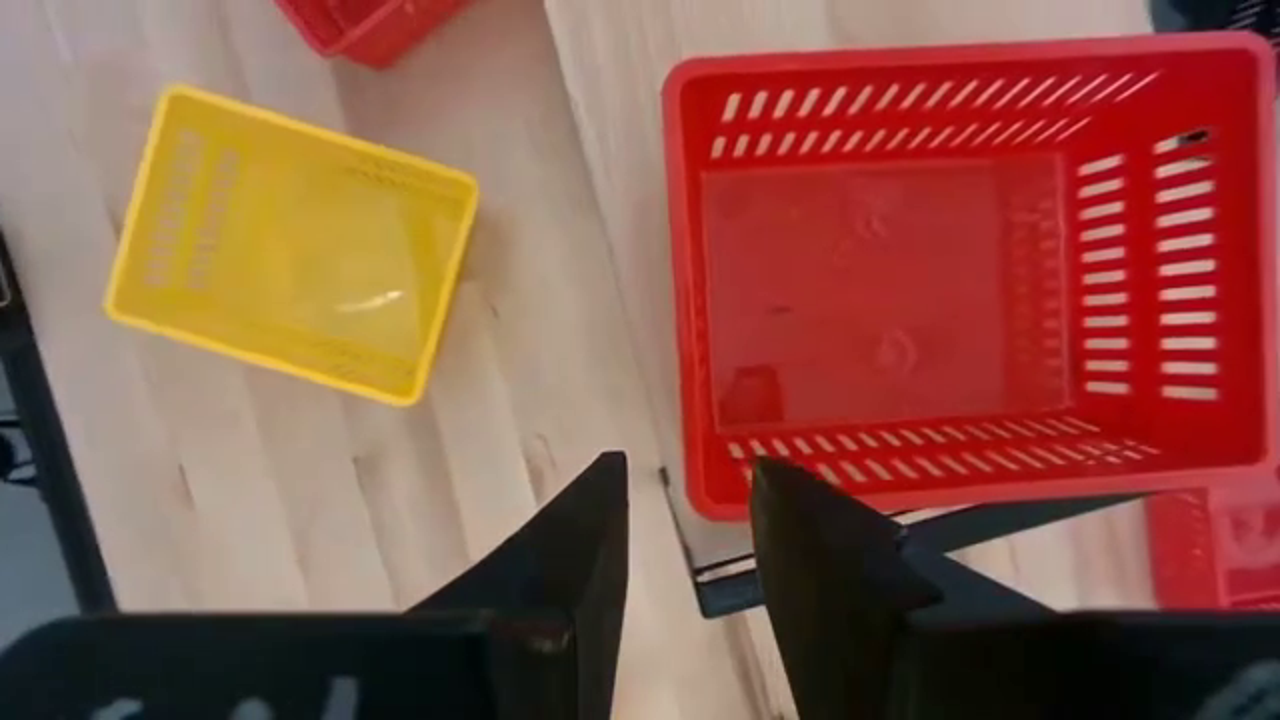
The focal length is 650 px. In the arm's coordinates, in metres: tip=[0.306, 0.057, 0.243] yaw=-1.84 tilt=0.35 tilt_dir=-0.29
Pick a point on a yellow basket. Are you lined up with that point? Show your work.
Yellow basket: pixel (301, 227)
Where the gripper would land: (676, 437)
Gap right in the image ≈ -0.191 m
Gap up in the image ≈ 0.090 m
Image right, in the arm's axes = (cos(yaw), sin(yaw)) = (cos(-1.84), sin(-1.84)) = (-0.266, -0.964)
Image up, in the arm's axes = (-sin(yaw), cos(yaw)) = (0.964, -0.266)
Move = gap right × image right + gap up × image up = -0.191 × (-0.266, -0.964) + 0.090 × (0.964, -0.266) = (0.138, 0.160) m
New position = tip + move = (0.306, 0.057) + (0.138, 0.160) = (0.444, 0.217) m
Distance to move = √(0.138² + 0.160²) = 0.211 m
Lined up (within 0.02 m)? 0.211 ≥ 0.02, so no
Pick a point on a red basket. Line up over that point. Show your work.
Red basket: pixel (975, 227)
Where the gripper would land: (676, 437)
Gap right in the image ≈ 0.103 m
Gap up in the image ≈ 0.064 m
Image right, in the arm's axes = (cos(yaw), sin(yaw)) = (cos(-1.84), sin(-1.84)) = (-0.266, -0.964)
Image up, in the arm's axes = (-sin(yaw), cos(yaw)) = (0.964, -0.266)
Move = gap right × image right + gap up × image up = 0.103 × (-0.266, -0.964) + 0.064 × (0.964, -0.266) = (0.034, -0.116) m
New position = tip + move = (0.306, 0.057) + (0.034, -0.116) = (0.340, -0.059) m
Distance to move = √(0.034² + (-0.116)²) = 0.121 m
Lined up to begin with (within 0.02 m)? 0.121 ≥ 0.02, so no
